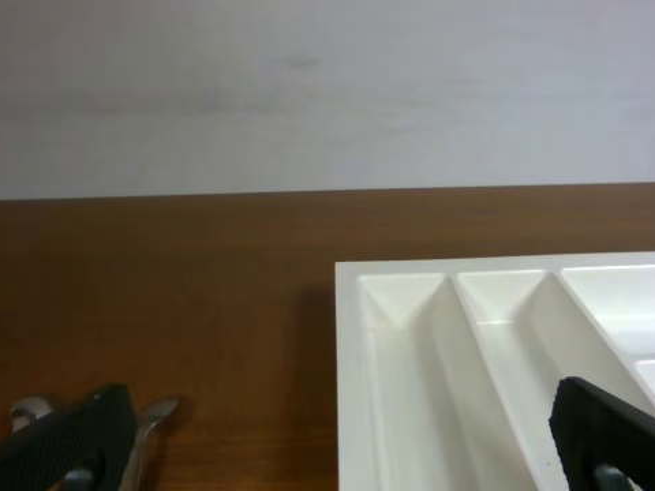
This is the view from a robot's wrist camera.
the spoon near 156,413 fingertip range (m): 0.24
